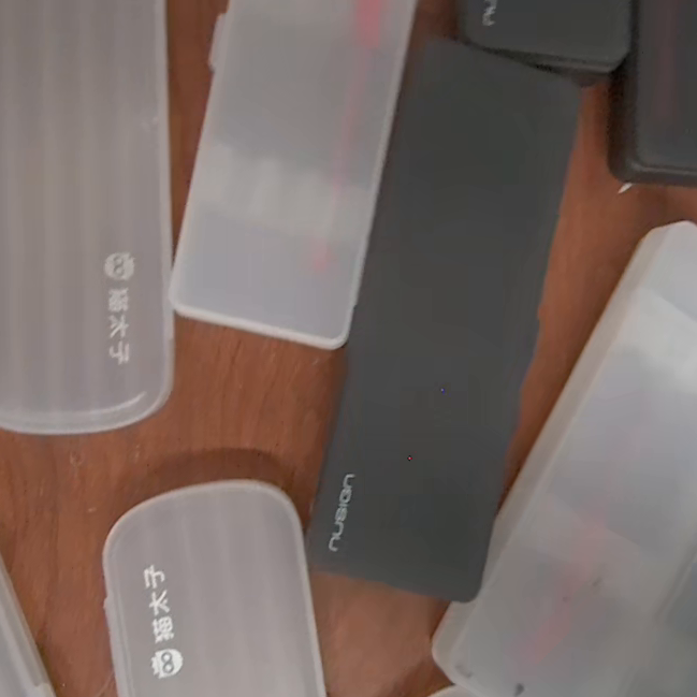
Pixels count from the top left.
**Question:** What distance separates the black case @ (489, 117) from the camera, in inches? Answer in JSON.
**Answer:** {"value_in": 11.0}

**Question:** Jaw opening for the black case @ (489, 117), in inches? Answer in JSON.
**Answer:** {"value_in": 2.8}

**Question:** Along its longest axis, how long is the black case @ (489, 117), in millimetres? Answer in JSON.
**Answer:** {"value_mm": 195}

